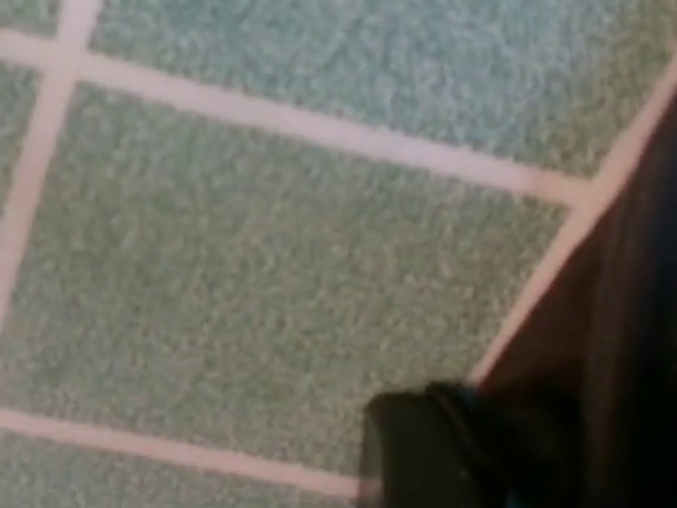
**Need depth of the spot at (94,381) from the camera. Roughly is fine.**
11 centimeters

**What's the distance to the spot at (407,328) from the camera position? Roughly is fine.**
12 centimeters

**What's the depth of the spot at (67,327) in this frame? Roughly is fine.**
11 centimeters

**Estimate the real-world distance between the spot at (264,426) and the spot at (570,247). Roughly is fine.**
3 centimeters

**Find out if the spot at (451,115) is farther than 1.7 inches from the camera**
Yes

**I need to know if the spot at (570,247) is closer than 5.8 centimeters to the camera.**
No

